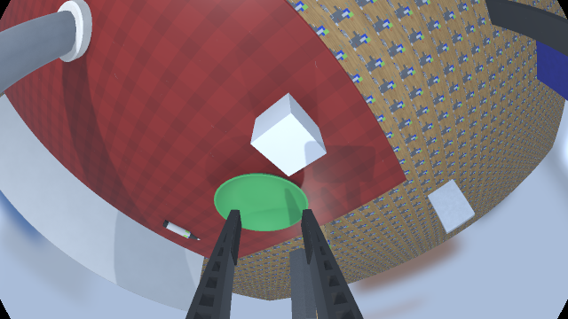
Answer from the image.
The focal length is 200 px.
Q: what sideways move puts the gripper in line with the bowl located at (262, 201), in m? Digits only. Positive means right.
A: -0.019
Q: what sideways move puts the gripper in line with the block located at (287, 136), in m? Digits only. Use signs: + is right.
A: 0.017
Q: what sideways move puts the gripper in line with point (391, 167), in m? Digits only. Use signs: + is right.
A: 0.191
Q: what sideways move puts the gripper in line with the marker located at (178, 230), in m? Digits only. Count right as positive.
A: -0.219
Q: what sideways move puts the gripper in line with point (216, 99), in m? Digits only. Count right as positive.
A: -0.063
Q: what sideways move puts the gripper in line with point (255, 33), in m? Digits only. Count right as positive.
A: -0.014
